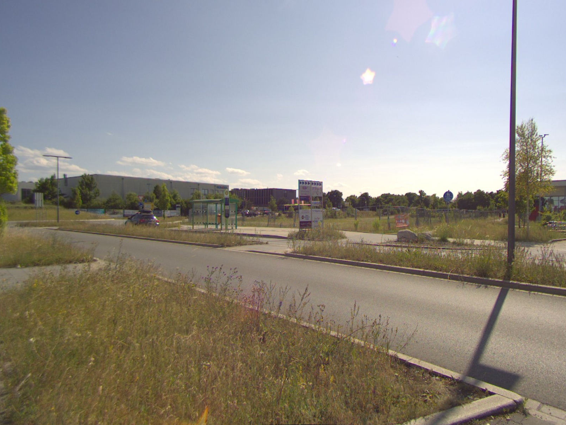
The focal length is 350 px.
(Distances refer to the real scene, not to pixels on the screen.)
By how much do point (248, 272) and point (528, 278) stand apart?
608cm

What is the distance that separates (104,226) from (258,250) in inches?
711

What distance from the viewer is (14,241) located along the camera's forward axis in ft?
42.7

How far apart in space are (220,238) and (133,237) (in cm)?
770

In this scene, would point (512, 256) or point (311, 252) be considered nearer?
point (512, 256)

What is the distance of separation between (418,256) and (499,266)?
2226mm

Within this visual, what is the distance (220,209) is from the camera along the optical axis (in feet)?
96.1

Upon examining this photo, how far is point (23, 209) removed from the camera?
159 ft

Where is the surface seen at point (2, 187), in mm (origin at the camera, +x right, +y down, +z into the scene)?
(-12520, -1077, 16421)

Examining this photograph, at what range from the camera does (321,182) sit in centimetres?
2274

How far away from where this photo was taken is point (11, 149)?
17.1 meters

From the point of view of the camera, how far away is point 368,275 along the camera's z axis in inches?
313

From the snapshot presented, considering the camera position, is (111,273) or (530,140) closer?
(111,273)

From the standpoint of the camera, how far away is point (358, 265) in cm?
912

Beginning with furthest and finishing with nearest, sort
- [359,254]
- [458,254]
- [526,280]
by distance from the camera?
[359,254] > [458,254] > [526,280]

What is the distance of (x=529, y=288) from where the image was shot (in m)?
6.33

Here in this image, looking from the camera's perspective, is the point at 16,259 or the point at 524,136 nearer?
the point at 16,259

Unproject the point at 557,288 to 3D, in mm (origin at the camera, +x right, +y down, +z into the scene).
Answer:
(5024, 1342, 6076)

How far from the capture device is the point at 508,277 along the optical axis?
6.82 meters

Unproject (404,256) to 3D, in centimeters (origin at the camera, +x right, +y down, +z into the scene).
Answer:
(337, 116, 944)

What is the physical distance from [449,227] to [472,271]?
1345cm

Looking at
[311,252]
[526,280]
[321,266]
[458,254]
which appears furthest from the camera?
[311,252]

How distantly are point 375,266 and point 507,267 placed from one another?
9.90 feet
